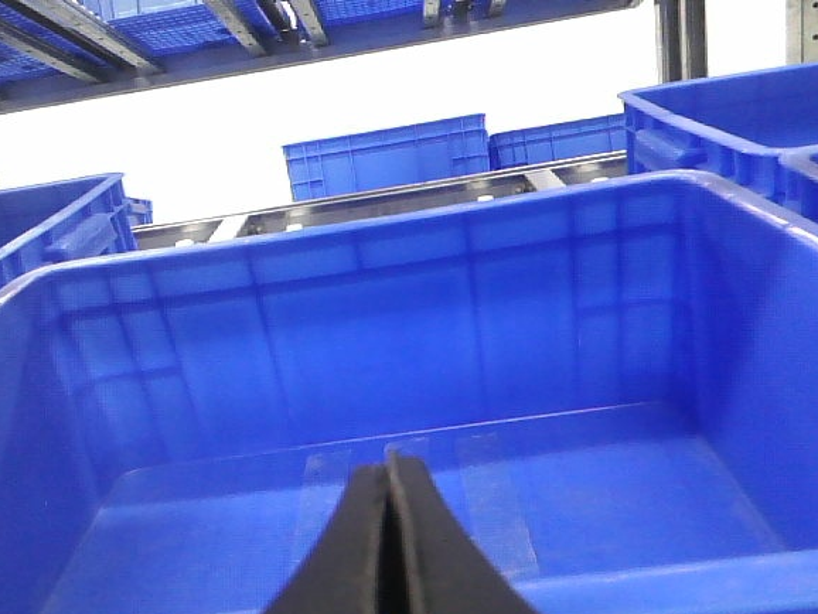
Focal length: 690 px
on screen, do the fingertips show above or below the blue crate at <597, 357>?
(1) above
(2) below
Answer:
2
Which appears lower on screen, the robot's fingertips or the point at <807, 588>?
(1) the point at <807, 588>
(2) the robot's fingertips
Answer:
1
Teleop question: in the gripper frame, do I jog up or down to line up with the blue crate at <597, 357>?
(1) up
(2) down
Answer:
2
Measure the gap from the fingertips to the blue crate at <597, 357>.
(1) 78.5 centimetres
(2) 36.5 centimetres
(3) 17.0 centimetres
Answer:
2
